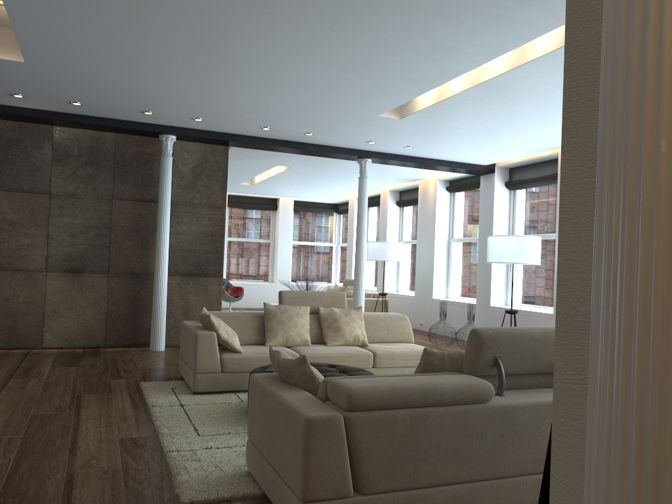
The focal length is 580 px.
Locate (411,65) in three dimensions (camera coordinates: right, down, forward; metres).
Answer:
(0.65, -1.61, 5.03)

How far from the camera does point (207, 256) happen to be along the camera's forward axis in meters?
8.32

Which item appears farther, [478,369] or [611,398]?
[478,369]

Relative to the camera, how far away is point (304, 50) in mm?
4780

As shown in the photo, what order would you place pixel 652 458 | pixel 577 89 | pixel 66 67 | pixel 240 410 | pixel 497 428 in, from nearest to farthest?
pixel 652 458
pixel 577 89
pixel 497 428
pixel 240 410
pixel 66 67

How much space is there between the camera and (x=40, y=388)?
17.6 ft

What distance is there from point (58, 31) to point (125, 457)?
3.29 metres

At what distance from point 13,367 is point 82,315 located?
4.84 ft

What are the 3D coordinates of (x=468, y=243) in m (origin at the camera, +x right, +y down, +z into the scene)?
(2.48, -0.17, 10.89)

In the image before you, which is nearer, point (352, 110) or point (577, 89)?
point (577, 89)

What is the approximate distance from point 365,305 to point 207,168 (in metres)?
4.80

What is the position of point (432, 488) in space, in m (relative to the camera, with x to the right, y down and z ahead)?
(0.46, 1.12, 2.75)

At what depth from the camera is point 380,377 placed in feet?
9.72

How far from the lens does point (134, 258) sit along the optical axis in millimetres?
7944

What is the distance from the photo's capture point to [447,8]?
154 inches

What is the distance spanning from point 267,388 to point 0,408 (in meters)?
2.81

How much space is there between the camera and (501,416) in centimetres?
290

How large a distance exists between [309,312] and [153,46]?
3015 mm

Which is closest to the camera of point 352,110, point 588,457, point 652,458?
point 652,458

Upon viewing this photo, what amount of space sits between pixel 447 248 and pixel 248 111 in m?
5.88

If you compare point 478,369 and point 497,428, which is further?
point 478,369

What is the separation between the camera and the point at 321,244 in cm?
1659

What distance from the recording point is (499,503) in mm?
2887
